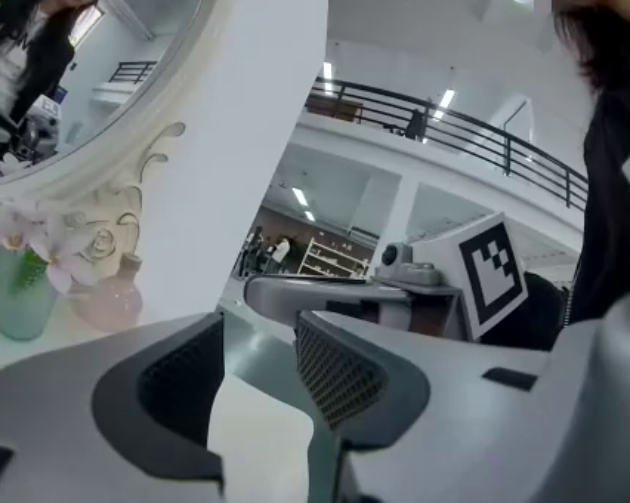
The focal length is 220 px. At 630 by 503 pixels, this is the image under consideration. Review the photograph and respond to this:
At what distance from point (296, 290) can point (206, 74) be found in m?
0.377

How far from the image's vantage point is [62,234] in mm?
116

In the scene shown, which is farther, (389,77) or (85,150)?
(389,77)

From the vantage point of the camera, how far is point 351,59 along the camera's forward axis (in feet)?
11.916

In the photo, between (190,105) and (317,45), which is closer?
(190,105)

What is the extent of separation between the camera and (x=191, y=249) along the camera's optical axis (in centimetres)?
48.6

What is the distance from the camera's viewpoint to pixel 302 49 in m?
0.593

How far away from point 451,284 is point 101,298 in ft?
1.265

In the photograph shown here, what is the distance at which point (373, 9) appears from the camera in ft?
8.709

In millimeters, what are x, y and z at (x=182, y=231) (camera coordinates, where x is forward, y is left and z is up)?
(421, 280, 34)

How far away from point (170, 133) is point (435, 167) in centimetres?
300.3

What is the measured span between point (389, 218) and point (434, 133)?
1.829 metres

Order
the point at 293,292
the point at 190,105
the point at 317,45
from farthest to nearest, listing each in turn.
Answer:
the point at 317,45 → the point at 190,105 → the point at 293,292

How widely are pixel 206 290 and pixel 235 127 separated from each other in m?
0.515

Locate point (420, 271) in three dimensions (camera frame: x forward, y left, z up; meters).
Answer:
(0.149, -0.070, -0.015)

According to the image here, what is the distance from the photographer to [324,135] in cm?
272.8

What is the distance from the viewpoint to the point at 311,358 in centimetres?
11.5

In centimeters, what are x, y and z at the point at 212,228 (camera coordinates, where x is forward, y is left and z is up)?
(54.9, 27.1, 5.4)

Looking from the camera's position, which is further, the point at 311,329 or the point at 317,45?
the point at 317,45

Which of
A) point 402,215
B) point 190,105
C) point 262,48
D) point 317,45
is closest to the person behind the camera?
point 190,105

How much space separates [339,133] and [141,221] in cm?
285.8

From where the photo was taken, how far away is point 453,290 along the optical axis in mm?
129

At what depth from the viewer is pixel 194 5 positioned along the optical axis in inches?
7.18
